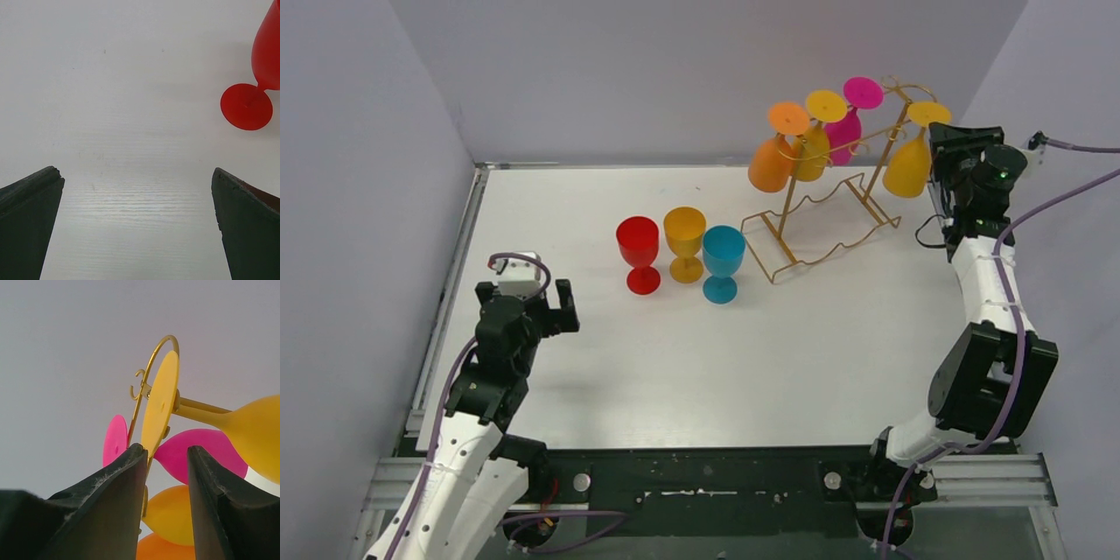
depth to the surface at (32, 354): 0.403 m.
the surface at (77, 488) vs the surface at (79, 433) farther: The surface at (79, 433).
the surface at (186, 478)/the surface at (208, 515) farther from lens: The surface at (186, 478).
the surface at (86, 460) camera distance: 0.559 m.
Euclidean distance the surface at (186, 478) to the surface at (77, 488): 0.245 m.
